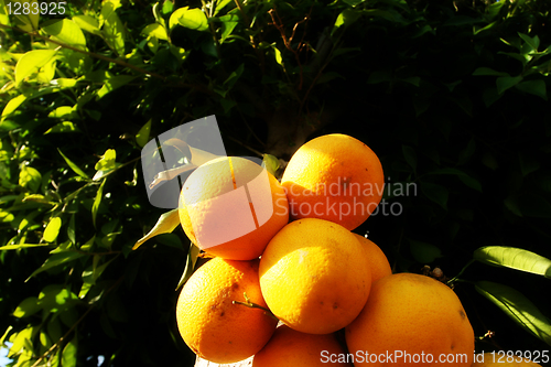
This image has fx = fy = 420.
In reality, the orange near (411,325) is 0.075 m wide.
The range from the camera to the sunlit leaf near (97,202) is 0.420 m.
Along the camera's viewing axis, the leaf near (56,261) is 0.427 m out.
Along the camera's viewing axis, the orange near (411,325) is 0.248 m out.
